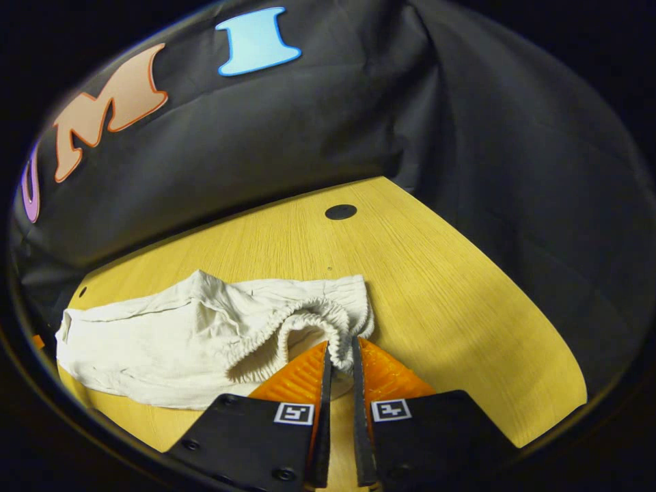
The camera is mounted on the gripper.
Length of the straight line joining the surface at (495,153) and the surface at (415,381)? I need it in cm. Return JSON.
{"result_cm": 59.3}
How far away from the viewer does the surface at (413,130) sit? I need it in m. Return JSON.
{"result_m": 0.444}
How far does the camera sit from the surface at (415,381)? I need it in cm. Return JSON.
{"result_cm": 7.8}
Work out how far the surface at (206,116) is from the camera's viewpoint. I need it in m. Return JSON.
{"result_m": 0.310}
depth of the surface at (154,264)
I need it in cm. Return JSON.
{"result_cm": 37.1}
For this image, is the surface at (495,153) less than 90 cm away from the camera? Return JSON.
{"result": true}
